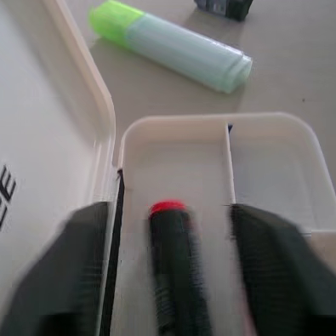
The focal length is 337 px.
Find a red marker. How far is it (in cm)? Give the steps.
Location: (178, 278)
Opposite edges: (154, 302), (205, 298)
Apparent span = sqrt((205 - 154)^2 + (302 - 298)^2) = 51 px
Physical span: about 1.7 cm
Depth = focal length * physical span / apparent span = 337 * 1.7 / 51 = 11.2 cm
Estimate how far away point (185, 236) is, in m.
0.117
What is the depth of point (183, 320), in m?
0.102
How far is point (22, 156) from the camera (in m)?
0.099
